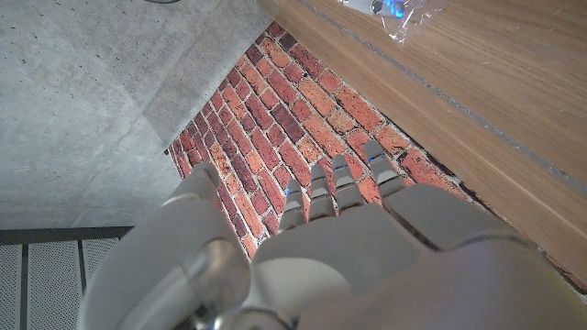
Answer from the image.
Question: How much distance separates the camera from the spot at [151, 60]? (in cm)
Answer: Roughly 85.6 centimetres

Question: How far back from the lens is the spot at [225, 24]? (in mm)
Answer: Roughly 918 millimetres

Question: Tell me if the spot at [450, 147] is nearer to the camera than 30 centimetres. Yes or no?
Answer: No

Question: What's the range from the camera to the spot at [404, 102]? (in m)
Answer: Roughly 0.470 metres

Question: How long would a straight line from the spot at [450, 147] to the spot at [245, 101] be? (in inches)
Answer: Roughly 30.8 inches

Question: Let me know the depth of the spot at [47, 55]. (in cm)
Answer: Roughly 68.1 centimetres

